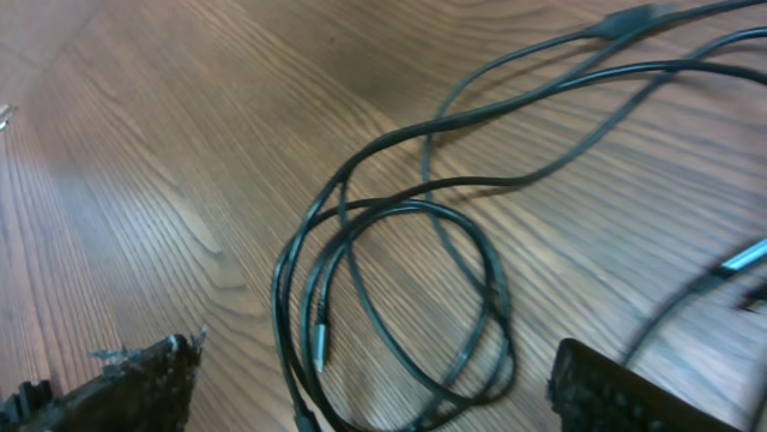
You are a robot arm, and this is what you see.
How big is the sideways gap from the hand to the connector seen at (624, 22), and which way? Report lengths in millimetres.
143 millimetres to the right
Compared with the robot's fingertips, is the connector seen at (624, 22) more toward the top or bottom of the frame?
top
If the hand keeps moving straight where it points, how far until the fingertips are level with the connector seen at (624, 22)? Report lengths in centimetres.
18.2 centimetres
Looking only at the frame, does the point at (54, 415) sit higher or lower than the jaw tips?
lower
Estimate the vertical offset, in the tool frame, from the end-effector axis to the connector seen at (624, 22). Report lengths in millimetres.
79 millimetres up
